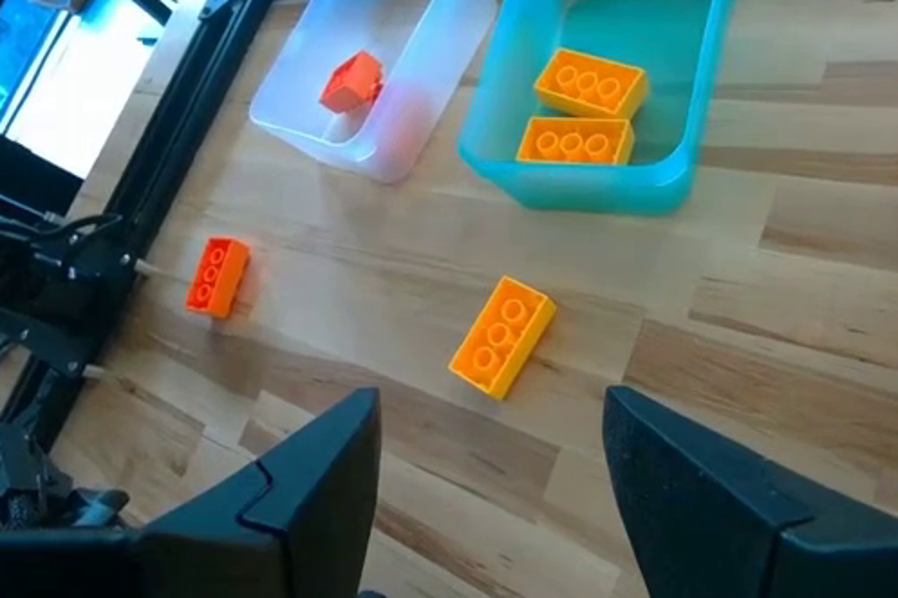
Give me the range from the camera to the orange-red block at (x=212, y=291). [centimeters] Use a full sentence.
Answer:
The camera sees the orange-red block at (x=212, y=291) at a depth of 47 cm.
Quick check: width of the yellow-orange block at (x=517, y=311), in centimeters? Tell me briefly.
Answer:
In reality, the yellow-orange block at (x=517, y=311) is 4 cm wide.
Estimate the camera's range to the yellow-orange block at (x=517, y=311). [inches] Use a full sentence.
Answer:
The camera sees the yellow-orange block at (x=517, y=311) at a depth of 14 in.
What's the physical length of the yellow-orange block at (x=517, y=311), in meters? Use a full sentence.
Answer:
In real life, the yellow-orange block at (x=517, y=311) is about 0.06 m long.
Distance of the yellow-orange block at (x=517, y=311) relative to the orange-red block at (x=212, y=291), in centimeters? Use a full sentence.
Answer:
The segment joining the orange-red block at (x=212, y=291) and the yellow-orange block at (x=517, y=311) has a length of 26 cm.
